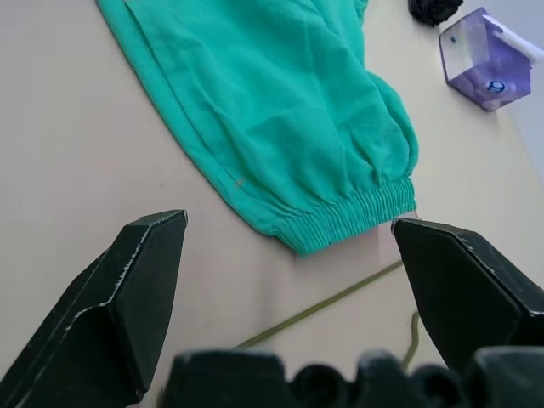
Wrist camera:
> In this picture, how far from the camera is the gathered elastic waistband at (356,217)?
Approx. 8.7 in
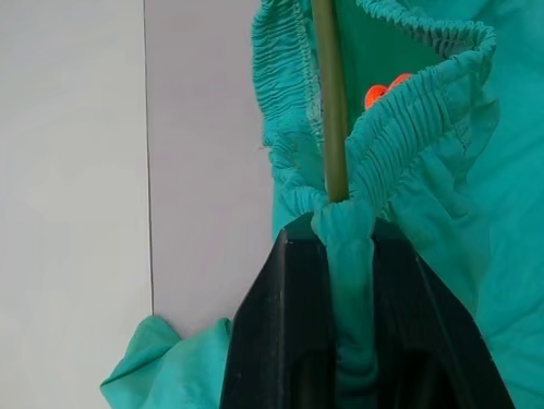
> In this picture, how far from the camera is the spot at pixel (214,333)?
Approx. 9.8 in
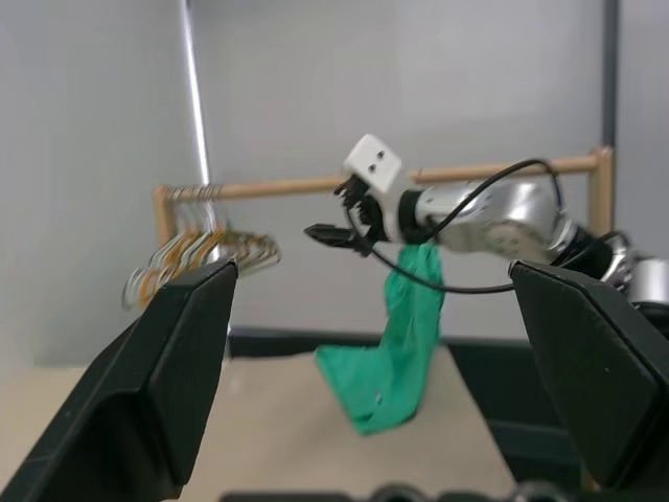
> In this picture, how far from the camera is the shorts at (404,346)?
Approx. 24.2 in
